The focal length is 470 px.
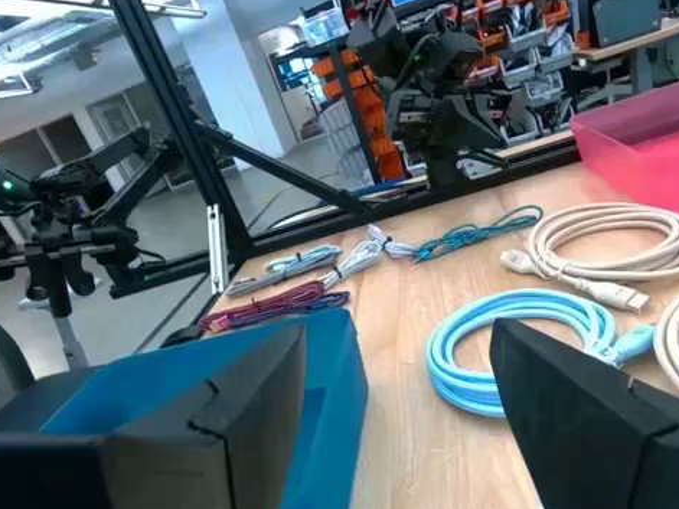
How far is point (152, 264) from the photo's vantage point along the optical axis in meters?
0.90

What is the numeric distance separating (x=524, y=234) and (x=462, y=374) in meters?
0.25

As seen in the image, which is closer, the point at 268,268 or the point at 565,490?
the point at 565,490

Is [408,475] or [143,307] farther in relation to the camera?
[143,307]

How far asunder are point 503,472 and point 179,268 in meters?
0.71

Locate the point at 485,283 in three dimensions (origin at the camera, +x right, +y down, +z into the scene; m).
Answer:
(0.144, 0.029, 0.458)

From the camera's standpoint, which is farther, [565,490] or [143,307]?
[143,307]

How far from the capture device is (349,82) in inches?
106.75

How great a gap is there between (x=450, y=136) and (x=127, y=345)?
9.517 feet

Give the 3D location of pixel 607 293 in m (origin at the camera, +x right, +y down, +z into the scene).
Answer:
(0.208, 0.030, 0.355)

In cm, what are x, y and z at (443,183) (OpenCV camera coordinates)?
(15.9, -10.8, 71.2)

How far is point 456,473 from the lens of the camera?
274 millimetres

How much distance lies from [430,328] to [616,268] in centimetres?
16.1

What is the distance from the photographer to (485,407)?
30.2 cm

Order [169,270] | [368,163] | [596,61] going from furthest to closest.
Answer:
[368,163] > [596,61] > [169,270]

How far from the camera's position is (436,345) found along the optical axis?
0.37m

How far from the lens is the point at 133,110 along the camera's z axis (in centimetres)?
502.5

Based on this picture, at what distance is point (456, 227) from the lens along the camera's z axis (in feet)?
2.01

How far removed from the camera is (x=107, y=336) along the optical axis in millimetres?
3211

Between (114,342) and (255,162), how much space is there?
2.75 metres

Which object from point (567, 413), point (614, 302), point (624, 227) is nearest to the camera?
point (567, 413)

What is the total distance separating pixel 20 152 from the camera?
5034 millimetres

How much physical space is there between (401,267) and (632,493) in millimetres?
505
